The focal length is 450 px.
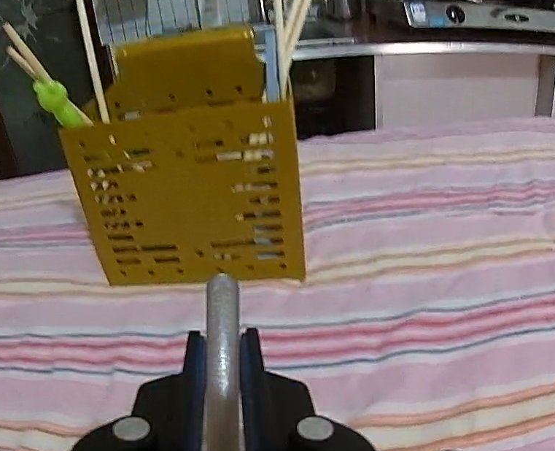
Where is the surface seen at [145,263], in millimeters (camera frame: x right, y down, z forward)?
(-96, 28, 318)

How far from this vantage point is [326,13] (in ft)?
4.554

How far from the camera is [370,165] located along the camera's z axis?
439 millimetres

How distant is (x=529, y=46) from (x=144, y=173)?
116.8 centimetres

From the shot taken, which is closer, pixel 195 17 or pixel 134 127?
pixel 134 127

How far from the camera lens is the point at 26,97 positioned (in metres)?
1.532

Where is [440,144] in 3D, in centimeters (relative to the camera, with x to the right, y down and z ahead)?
(18.1, -8.8, 46.6)

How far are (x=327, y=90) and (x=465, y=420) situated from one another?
1.047 meters

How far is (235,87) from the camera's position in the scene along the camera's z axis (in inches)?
12.79

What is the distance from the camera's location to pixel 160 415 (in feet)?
0.262

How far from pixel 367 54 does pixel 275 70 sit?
83.8cm

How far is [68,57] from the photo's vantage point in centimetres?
146.6

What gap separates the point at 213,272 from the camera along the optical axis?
0.320 m

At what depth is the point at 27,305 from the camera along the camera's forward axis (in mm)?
307

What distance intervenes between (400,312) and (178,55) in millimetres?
238

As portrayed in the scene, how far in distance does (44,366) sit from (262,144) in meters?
0.203

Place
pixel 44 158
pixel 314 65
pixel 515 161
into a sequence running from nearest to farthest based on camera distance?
pixel 515 161, pixel 314 65, pixel 44 158

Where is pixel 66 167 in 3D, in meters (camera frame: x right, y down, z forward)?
(-0.877, -0.245, 1.719)

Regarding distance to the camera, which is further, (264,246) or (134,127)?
(264,246)

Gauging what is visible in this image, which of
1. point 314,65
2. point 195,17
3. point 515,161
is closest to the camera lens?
point 515,161

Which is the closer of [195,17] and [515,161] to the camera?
[515,161]

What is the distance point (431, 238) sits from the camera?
1.116ft

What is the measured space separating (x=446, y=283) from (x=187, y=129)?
7.92 inches
